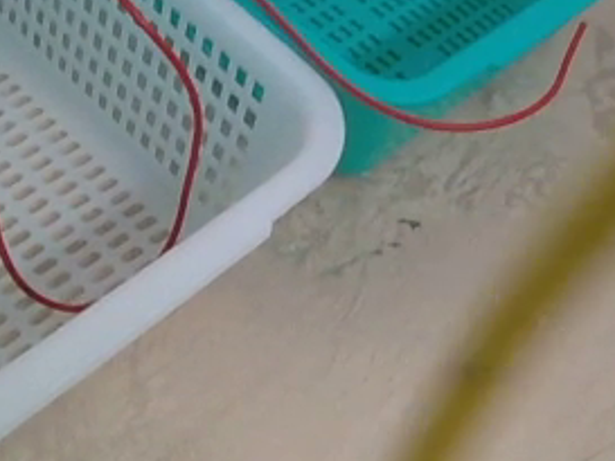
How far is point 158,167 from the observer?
420mm

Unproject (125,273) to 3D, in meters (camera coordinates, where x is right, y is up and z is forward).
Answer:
(-0.080, -0.019, 0.397)

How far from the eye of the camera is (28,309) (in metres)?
0.381

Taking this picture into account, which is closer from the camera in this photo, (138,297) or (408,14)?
(138,297)

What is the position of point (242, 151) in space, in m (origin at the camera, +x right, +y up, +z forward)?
(-0.027, 0.033, 0.376)

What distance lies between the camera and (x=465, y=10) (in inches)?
20.85

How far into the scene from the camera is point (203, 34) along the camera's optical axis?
364mm

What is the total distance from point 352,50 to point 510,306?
17.7 cm

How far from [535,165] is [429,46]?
0.097m

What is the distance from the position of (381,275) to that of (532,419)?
0.096 m

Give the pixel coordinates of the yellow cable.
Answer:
(483, 336)

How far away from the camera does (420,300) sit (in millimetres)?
415

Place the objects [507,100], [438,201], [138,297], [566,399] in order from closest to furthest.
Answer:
[138,297] < [566,399] < [438,201] < [507,100]

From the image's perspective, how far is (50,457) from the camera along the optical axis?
0.354 metres

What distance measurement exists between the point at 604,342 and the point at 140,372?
0.709ft

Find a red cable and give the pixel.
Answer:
(197, 138)

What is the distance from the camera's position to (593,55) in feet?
1.734

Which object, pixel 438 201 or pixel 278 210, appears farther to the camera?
pixel 438 201

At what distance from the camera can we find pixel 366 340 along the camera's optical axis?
0.400 m
